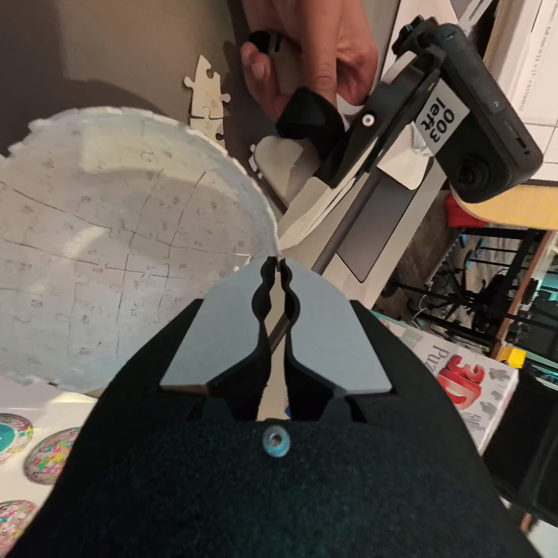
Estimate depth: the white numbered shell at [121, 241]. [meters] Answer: 0.158 meters.
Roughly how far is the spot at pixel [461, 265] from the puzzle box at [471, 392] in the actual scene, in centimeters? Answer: 324.9 centimeters.
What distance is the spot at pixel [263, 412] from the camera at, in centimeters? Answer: 31.3 centimeters.
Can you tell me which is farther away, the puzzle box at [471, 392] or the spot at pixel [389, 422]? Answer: The puzzle box at [471, 392].
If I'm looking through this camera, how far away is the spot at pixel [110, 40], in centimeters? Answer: 14.0 centimeters.
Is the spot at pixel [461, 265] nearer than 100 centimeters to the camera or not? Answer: No.
